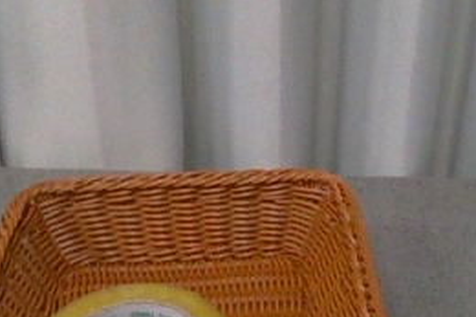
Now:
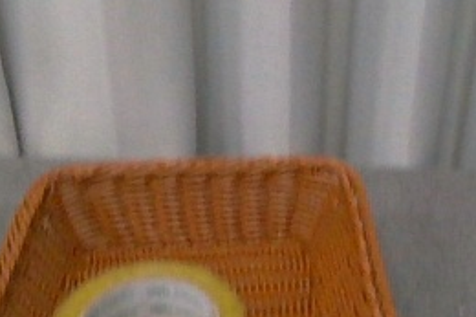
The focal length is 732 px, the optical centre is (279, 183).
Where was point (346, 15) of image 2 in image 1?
[338, 21]
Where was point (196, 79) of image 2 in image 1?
[183, 87]
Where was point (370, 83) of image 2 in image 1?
[363, 90]
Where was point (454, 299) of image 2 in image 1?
out of view
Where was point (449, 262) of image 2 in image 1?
[445, 277]
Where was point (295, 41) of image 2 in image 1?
[285, 48]
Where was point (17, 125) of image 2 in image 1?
out of view
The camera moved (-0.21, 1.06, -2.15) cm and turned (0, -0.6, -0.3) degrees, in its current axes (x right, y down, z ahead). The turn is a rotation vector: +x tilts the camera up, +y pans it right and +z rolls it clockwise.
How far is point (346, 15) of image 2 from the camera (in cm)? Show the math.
Match in image 1: (338, 21)
Lens distortion: small
With the camera's turn undone = (338, 21) rotated by (0, 0.6, 0.3) degrees = (347, 21)
Shift in y = 21 − 15 = 6 px, too small to triangulate
Depth ≈ 67.2 cm
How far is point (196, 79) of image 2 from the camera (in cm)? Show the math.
Match in image 1: (183, 87)
Lens distortion: small
With the camera's turn undone = (183, 87) rotated by (0, 0.6, 0.3) degrees = (191, 87)
Shift in y = 87 − 79 = 8 px, too small to triangulate
Depth ≈ 69.9 cm
